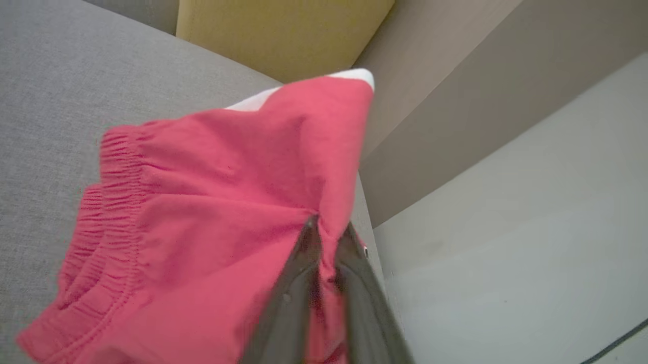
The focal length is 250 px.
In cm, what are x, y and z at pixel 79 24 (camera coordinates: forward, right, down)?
(23.8, -25.2, -18.4)

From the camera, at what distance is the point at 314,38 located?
40.1cm

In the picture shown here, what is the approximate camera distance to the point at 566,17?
0.245 metres

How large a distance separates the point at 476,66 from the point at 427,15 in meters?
0.120

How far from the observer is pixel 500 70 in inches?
11.51

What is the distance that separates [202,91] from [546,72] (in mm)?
414

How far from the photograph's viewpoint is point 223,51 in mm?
406

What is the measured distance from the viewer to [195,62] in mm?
309

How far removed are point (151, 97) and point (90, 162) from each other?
94 mm

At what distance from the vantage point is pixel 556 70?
0.292 m

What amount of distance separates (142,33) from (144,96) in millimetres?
116

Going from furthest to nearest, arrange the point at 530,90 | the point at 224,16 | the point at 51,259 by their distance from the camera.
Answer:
the point at 224,16, the point at 530,90, the point at 51,259

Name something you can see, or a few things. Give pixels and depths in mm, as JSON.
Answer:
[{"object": "yellow cushion", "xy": [284, 36], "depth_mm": 392}]

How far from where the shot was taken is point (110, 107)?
8.20 inches

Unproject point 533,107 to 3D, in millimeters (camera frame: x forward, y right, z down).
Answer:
(335, 289, -131)

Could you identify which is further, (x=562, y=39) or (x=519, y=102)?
(x=519, y=102)

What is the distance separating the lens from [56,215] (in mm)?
153

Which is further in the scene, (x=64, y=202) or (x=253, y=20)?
(x=253, y=20)
